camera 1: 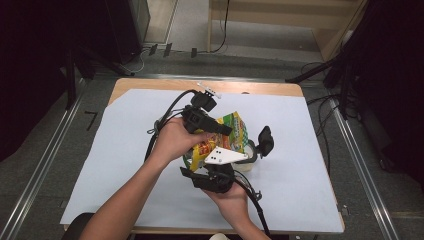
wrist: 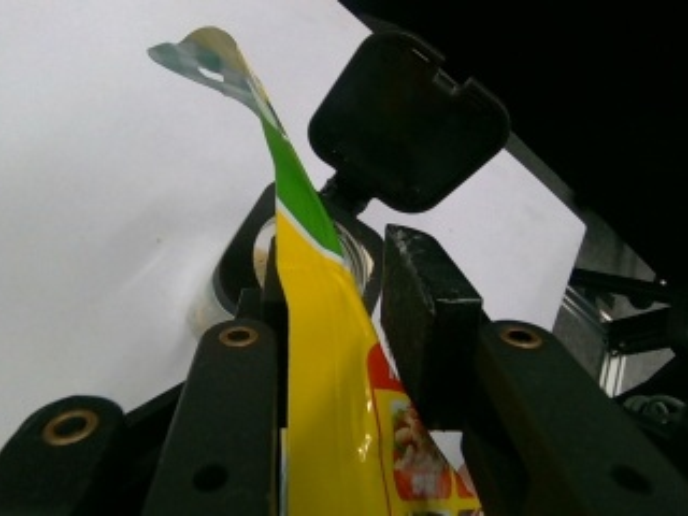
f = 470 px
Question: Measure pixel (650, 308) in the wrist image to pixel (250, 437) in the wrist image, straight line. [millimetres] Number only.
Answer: 1791

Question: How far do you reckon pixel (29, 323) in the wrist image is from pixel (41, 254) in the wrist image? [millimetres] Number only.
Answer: 38

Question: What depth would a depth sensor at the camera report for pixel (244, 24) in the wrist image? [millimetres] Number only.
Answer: 361

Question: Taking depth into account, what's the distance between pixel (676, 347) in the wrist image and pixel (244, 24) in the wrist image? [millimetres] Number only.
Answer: 411

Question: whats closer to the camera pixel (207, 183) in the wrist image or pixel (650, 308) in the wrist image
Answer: pixel (207, 183) in the wrist image

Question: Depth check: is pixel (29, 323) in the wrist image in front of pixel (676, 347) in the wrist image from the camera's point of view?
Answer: Yes

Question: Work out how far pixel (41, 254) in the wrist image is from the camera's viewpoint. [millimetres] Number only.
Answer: 235

